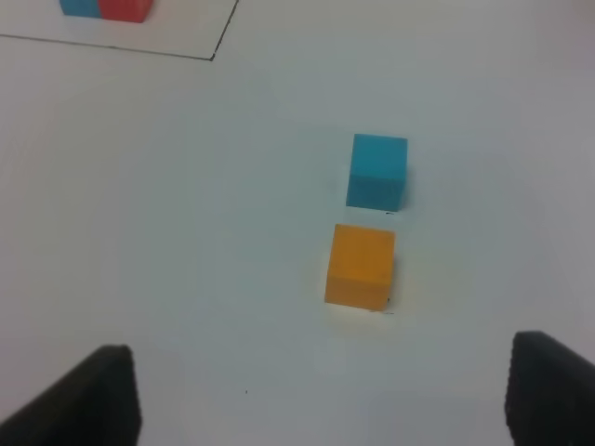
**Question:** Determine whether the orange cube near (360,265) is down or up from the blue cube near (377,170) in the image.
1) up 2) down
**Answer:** 2)

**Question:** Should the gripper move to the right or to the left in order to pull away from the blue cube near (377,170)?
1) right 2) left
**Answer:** 2)

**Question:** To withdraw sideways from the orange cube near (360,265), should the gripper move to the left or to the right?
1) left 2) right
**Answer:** 1)

